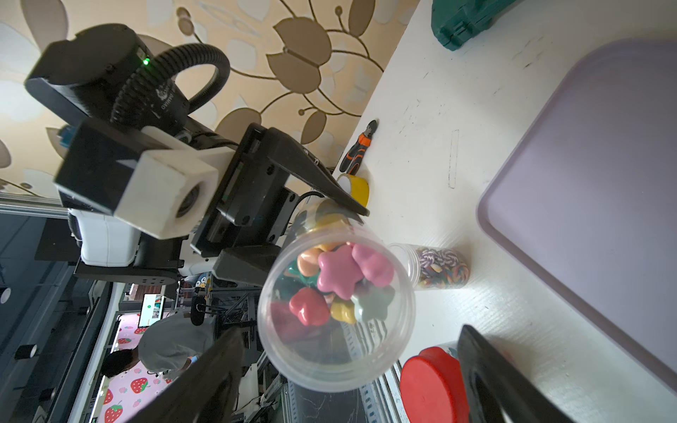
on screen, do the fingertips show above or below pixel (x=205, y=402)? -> Above.
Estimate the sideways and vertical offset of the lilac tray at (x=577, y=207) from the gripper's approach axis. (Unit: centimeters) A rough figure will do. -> Right: 24 cm, then down: 2 cm.
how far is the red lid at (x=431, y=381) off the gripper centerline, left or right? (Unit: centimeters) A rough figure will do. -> Right: 8 cm.
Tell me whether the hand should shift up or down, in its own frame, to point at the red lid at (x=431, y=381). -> Down.
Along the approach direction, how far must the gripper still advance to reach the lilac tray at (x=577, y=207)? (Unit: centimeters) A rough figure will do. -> 16 cm.
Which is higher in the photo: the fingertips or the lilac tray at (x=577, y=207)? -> The lilac tray at (x=577, y=207).
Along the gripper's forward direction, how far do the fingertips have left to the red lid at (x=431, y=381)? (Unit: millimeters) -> 66 mm.
